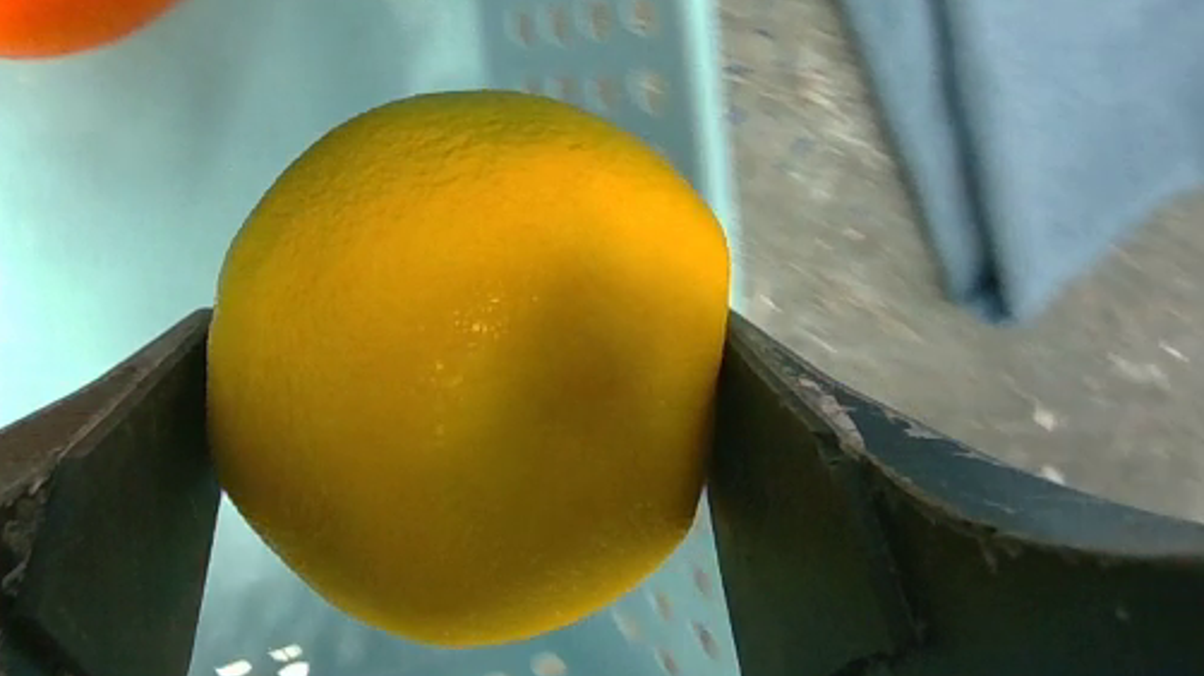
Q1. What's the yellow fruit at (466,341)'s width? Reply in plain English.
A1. The estimated width of the yellow fruit at (466,341) is 61 mm.

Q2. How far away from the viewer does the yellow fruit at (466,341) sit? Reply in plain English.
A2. The yellow fruit at (466,341) has a depth from the camera of 102 mm.

